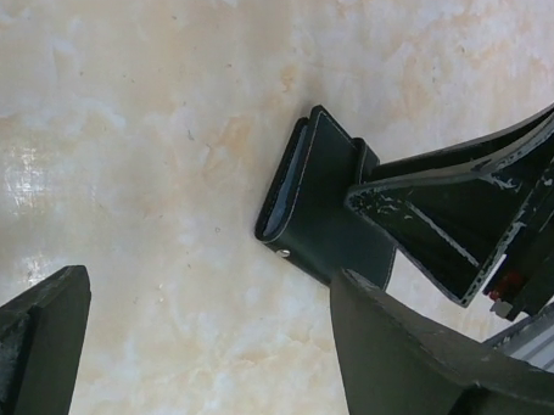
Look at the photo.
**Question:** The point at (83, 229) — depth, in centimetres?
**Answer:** About 19.4 cm.

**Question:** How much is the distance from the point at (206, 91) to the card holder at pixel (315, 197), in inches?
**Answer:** Straight line: 3.2 in.

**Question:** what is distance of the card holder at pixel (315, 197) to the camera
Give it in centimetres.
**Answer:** About 27.6 cm from the camera.

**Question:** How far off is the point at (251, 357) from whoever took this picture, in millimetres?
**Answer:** The point at (251, 357) sits about 270 mm away.

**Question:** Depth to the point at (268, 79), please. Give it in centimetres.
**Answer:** About 26.5 cm from the camera.

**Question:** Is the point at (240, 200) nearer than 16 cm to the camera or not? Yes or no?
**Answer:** no

